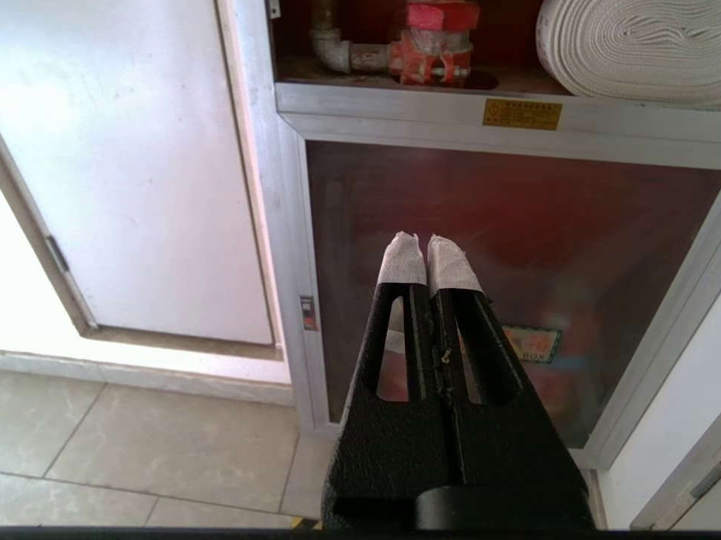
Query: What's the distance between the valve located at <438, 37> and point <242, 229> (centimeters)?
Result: The Euclidean distance from the valve located at <438, 37> to point <242, 229> measures 62.6 cm.
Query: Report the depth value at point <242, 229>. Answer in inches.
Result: The z-distance from the camera to point <242, 229> is 42.4 in.
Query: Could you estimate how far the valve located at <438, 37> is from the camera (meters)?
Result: From where the picture was taken, the valve located at <438, 37> is about 0.602 m away.
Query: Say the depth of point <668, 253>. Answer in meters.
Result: Looking through the camera, point <668, 253> is about 0.683 m away.
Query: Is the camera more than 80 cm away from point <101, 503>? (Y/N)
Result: Y
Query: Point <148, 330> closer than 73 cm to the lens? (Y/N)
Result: N
